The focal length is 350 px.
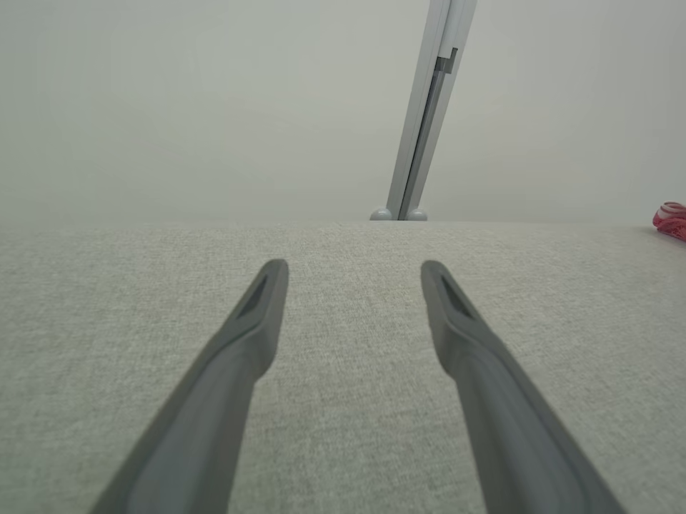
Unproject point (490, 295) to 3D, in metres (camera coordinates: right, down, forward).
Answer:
(0.092, 0.024, 0.213)

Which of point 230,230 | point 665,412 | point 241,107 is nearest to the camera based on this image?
point 665,412

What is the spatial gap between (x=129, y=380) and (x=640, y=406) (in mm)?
221

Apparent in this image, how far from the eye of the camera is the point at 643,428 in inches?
5.53

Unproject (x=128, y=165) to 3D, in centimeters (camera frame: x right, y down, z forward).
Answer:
(-30.2, -13.0, 50.3)

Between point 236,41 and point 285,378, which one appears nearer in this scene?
point 285,378

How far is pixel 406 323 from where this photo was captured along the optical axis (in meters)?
0.183

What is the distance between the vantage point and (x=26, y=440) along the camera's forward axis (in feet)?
0.384

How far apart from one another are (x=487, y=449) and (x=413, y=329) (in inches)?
4.63

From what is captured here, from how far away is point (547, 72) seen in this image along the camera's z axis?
21.18 inches

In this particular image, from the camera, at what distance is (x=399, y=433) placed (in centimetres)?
13.1

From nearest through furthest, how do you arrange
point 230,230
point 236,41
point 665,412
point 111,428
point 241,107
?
point 111,428
point 665,412
point 230,230
point 236,41
point 241,107

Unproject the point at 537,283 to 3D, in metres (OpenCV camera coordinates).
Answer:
(0.135, 0.018, 0.234)

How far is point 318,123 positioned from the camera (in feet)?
1.699

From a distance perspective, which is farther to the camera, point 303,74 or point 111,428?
point 303,74

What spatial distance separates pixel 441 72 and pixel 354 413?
536mm

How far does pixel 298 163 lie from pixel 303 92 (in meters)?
0.105

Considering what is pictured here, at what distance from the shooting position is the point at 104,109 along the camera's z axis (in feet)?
1.504

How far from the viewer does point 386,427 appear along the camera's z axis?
5.23 inches

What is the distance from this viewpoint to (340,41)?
0.463 meters

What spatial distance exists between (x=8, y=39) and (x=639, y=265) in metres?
0.709

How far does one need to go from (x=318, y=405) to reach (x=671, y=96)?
34.47 inches

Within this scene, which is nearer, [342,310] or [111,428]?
[111,428]
